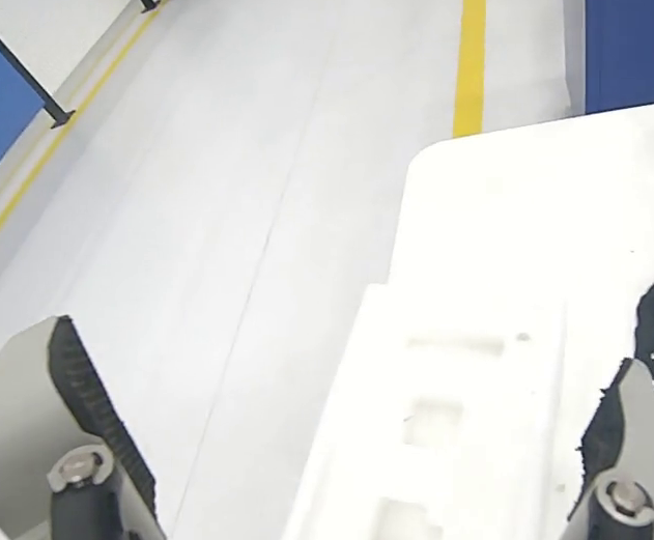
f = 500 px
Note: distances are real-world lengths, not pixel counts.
distance between the spot at (588,110) and the spot at (88,46): 3.42 m
the spot at (29,230) depth from viewpoint: 2.60 m
camera proximity the spot at (146,419) vs the spot at (88,46): The spot at (146,419)
